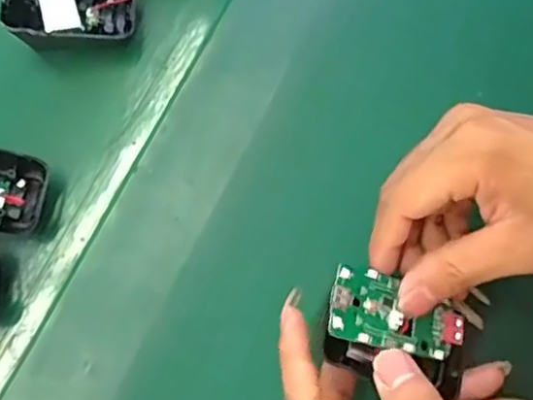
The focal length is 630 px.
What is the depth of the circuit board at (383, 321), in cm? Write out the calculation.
Opposite edges: (327, 310), (463, 327)
True size ≈ 6.0 cm
Apparent size = √((463 − 327)² + (327 − 310)²) = 137 px
Distance from the camera = focal length × true size ÷ apparent size = 630 × 6.0 ÷ 137 = 27.6 cm
